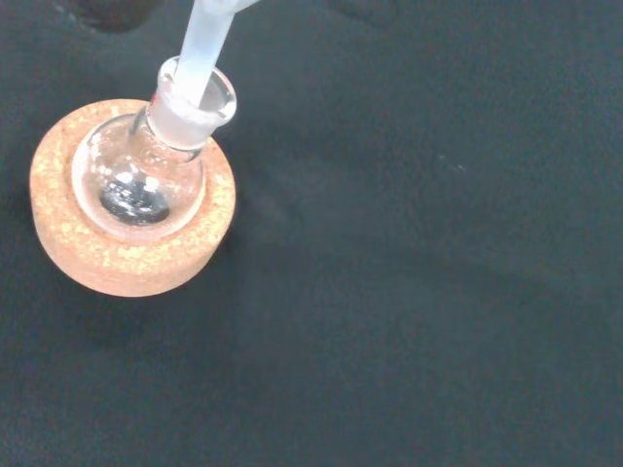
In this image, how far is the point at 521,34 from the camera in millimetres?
411

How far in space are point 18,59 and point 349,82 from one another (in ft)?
0.55

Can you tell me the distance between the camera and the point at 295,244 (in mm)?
286

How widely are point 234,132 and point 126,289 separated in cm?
9.9

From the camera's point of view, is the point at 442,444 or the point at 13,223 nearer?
the point at 13,223

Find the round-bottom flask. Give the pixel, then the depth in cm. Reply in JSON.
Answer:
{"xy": [147, 175], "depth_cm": 22.2}

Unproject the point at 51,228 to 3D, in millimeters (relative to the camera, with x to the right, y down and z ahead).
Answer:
(-97, -2, 221)

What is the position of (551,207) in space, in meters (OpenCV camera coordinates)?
(0.142, -0.016, 0.359)

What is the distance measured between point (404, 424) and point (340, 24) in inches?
8.94

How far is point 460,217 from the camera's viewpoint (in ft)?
1.08

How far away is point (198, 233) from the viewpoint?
242mm

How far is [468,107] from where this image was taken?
36.6 cm

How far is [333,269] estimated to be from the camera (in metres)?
0.29

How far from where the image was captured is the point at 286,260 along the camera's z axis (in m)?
0.28

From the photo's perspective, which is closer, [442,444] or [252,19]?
[442,444]

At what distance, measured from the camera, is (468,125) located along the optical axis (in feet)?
1.18

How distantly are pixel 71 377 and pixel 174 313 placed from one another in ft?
0.15

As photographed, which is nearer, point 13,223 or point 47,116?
point 13,223
